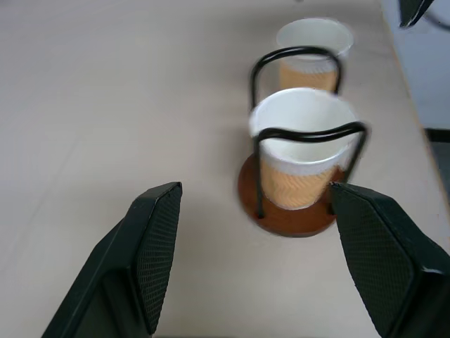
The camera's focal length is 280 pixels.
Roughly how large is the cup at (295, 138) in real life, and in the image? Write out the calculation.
Actual size ≈ 10.0 cm
Edges: (262, 189), (327, 91)
Apparent size = √((327 − 262)² + (189 − 91)²) = 118 px
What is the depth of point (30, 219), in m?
0.295
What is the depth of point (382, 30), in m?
0.426
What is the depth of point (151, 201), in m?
0.078
